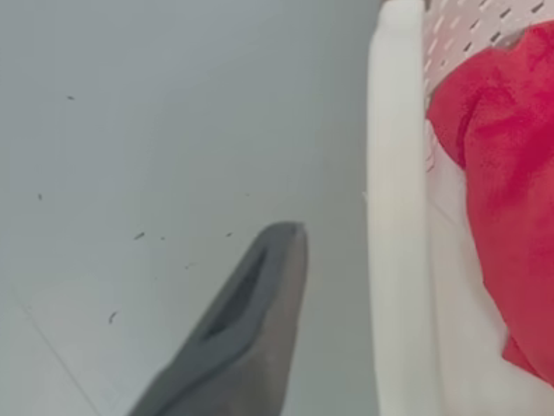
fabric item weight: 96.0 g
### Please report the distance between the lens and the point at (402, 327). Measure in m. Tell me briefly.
Roughly 0.108 m from the viewpoint.

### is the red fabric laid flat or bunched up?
bunched up

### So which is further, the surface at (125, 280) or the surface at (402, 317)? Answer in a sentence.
The surface at (125, 280) is the farther one.

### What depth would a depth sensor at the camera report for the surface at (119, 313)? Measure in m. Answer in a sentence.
I'd say 0.282 m.

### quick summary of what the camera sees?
A dark gripper finger over a grey surface with small dark marks, next to a white perforated container with red fabric in it.

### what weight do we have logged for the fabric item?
96.0 g

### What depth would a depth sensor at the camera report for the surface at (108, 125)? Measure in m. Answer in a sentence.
That's 0.292 m.

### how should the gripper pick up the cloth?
Come in from above, pinch a raised fold and lift it clear of the rim before moving sideways.

